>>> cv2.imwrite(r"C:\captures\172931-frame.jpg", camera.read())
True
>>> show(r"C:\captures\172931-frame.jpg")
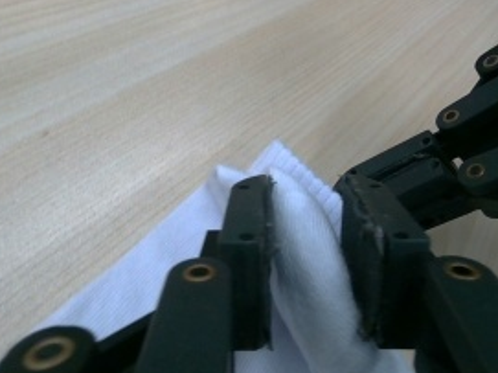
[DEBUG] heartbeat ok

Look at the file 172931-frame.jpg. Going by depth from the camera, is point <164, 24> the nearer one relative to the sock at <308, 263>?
no
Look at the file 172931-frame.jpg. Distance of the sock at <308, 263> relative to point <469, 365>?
4.0 centimetres
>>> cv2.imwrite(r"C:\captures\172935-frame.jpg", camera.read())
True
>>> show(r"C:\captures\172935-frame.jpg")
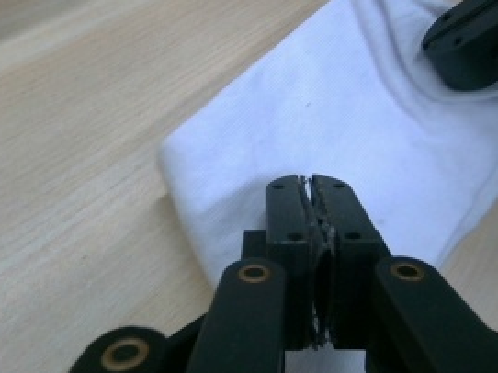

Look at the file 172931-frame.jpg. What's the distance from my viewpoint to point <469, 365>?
4.7 centimetres
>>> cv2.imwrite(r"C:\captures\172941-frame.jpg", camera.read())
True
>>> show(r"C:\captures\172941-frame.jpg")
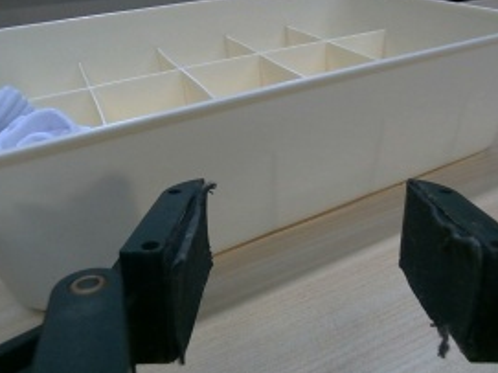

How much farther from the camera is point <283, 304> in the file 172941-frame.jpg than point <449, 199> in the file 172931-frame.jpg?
4.2 centimetres
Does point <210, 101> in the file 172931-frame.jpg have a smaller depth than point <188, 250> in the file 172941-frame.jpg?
no
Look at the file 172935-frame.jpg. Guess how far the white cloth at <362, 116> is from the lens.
14.4 centimetres
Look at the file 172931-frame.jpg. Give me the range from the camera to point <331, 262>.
8.4 centimetres
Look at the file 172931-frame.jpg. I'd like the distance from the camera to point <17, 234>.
11.4 centimetres
